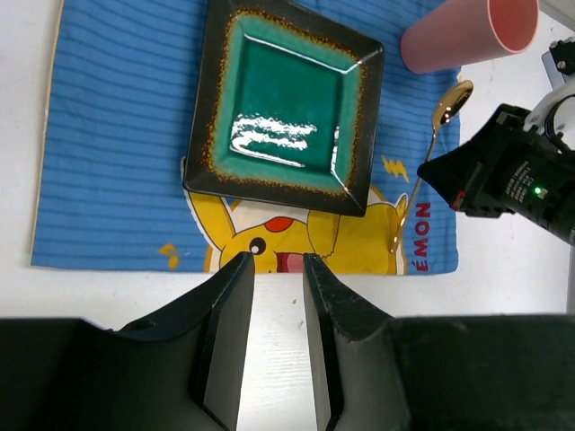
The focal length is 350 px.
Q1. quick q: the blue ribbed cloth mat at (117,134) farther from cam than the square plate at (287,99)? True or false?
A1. False.

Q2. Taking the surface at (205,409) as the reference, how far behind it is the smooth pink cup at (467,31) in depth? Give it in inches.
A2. 11.3

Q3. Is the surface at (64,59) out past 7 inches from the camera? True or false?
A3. True.

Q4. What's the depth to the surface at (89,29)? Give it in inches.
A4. 11.1

